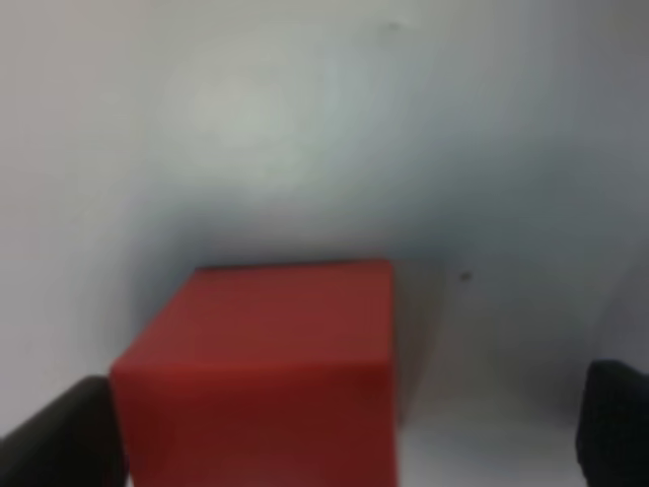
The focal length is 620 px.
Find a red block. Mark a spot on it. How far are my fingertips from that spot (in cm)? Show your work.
Where the fingertips would meet: pixel (339, 398), depth ≈ 12.0 cm
Red block: pixel (268, 365), depth ≈ 8.0 cm
Forward = object depth - fingertip depth = 8.0 - 12.0 = -4.0 cm
Right of the fingertips ≈ -1.0 cm
Down from the fingertips ≈ -1.4 cm
Straight-line distance = √(forward² + right² + down²) = √((-4.0)² + (-1.0)² + (-1.4)²) = 4.4 cm
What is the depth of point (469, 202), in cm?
11.1
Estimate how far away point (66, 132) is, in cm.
11.6
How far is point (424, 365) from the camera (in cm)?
12.2
